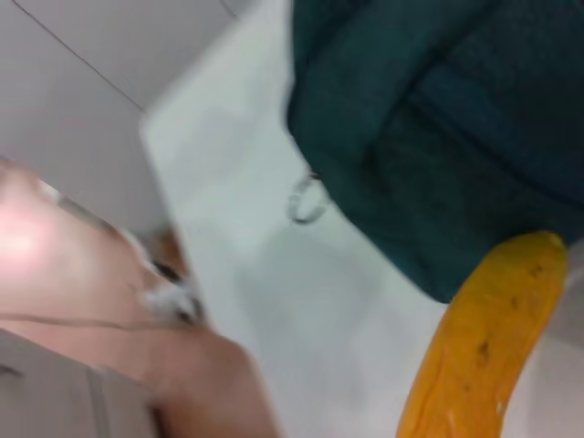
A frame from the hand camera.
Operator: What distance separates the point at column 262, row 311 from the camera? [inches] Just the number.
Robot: 17.0
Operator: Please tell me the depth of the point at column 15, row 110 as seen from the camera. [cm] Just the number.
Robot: 148.4
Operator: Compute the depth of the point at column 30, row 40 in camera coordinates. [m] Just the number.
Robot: 1.362
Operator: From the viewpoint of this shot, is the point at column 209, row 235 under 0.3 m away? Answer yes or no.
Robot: no
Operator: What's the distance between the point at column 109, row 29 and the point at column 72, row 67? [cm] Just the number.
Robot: 14.4
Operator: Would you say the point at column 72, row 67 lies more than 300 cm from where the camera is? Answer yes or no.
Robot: no
